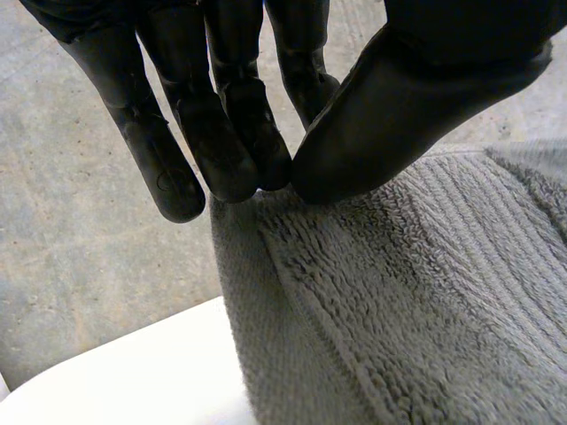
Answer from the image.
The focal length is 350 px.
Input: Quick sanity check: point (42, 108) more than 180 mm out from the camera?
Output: yes
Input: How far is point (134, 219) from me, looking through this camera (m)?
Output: It's about 0.431 m away.
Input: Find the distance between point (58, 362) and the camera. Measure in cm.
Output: Roughly 41.7 cm from the viewpoint.
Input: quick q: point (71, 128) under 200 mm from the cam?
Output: no
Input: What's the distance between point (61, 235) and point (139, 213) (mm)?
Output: About 92 mm, straight-line.
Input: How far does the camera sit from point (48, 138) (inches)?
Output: 15.8 in or so.
